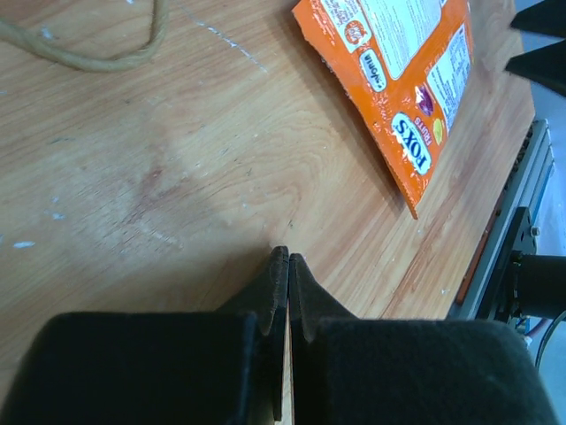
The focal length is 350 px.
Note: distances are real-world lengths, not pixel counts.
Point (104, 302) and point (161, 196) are 4 centimeters apart.
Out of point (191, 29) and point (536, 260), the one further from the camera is point (536, 260).
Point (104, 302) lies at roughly 11 centimeters from the camera.
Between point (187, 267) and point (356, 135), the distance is 12 centimeters.
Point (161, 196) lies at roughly 12 centimeters from the camera.
